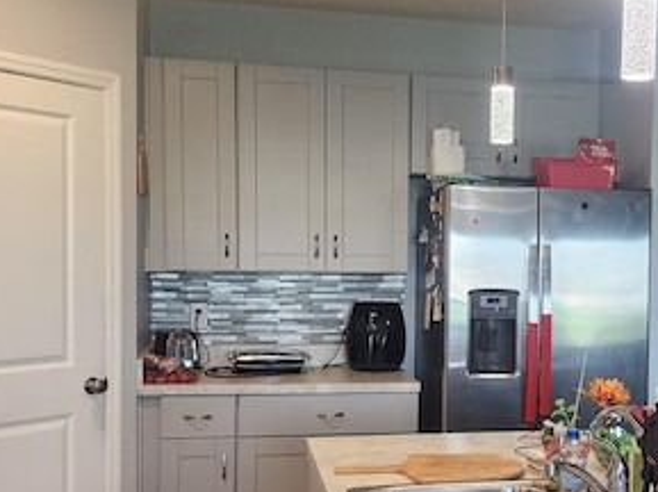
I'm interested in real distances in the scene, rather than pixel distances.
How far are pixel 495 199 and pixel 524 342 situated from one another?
0.62 metres

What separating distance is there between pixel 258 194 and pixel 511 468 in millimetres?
2187

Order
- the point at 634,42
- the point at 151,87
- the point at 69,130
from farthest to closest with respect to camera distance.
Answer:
the point at 151,87 → the point at 69,130 → the point at 634,42

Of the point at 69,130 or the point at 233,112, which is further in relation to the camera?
the point at 233,112

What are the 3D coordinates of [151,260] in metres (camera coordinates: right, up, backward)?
(-0.75, -0.07, -4.08)

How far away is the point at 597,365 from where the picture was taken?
376cm

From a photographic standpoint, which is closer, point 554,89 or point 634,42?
point 634,42

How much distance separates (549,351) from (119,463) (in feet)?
5.87

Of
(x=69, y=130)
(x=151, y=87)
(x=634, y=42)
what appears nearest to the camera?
(x=634, y=42)

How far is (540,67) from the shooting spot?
447cm

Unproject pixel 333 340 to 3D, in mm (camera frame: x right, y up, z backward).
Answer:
(29, -466, -4435)

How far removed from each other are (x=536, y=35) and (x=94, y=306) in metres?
2.48

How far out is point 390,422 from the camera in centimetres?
383

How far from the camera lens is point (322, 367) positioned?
4.38 m

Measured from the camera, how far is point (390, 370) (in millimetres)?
4231

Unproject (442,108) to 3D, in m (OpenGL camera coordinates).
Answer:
(0.54, 0.64, -4.23)

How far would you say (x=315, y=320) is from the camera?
444cm

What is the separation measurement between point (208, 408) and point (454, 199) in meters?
1.32

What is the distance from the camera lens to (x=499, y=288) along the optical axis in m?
3.73

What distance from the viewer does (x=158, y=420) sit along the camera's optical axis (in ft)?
12.3

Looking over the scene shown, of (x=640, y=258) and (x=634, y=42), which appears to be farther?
(x=640, y=258)

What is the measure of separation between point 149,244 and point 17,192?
848mm

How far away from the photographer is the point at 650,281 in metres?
3.86
